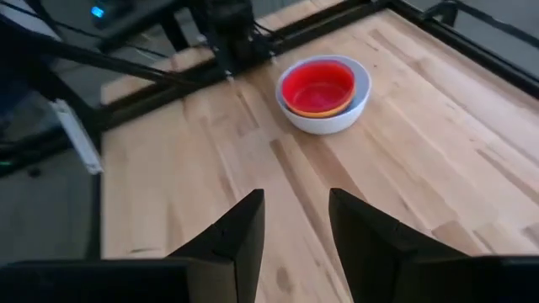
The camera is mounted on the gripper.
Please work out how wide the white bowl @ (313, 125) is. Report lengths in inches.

It's about 6 inches across.

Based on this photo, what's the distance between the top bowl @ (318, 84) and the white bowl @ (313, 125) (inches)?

They're about 4 inches apart.

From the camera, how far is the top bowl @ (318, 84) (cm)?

49 centimetres from the camera.

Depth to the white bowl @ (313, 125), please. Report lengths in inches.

Its depth is about 18 inches.

